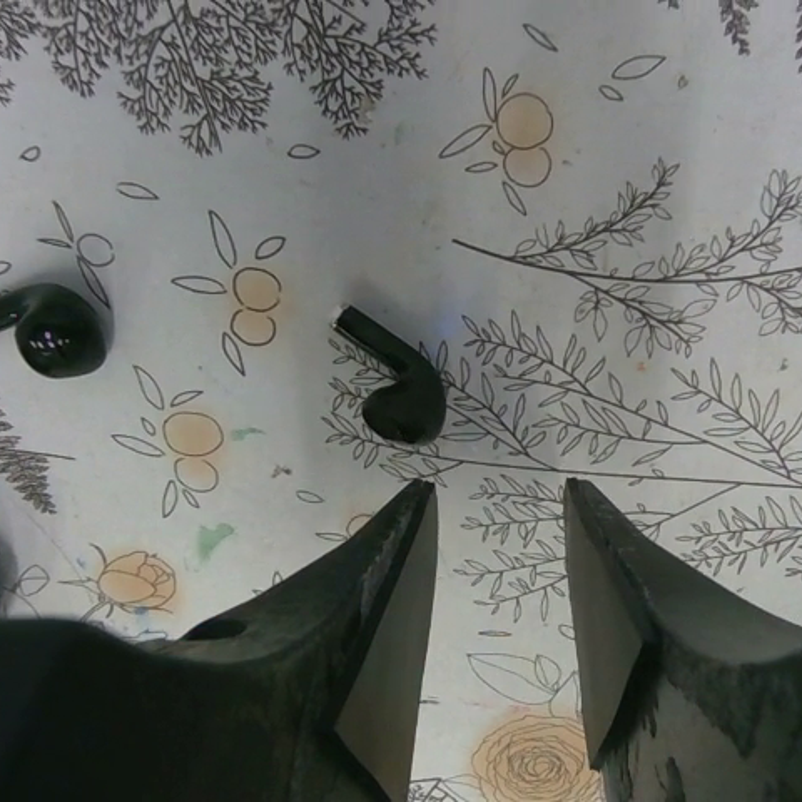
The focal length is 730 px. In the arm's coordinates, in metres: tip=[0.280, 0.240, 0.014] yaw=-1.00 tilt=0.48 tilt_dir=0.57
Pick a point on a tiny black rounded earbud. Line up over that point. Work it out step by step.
Tiny black rounded earbud: pixel (45, 309)
Going straight down, the gripper lands at: (499, 472)
Offset right in the image ≈ -0.085 m
Offset up in the image ≈ 0.040 m
Image right, in the arm's axes = (cos(yaw), sin(yaw)) = (cos(-1.00), sin(-1.00)) = (0.540, -0.841)
Image up, in the arm's axes = (-sin(yaw), cos(yaw)) = (0.841, 0.540)
Move = offset right × image right + offset up × image up = -0.085 × (0.540, -0.841) + 0.040 × (0.841, 0.540) = (-0.012, 0.093) m
Goal = tip + move = (0.280, 0.240) + (-0.012, 0.093) = (0.268, 0.333) m
Distance to move = √((-0.012)² + 0.093²) = 0.094 m
Lined up already (within 0.02 m)? 0.094 ≥ 0.02, so no
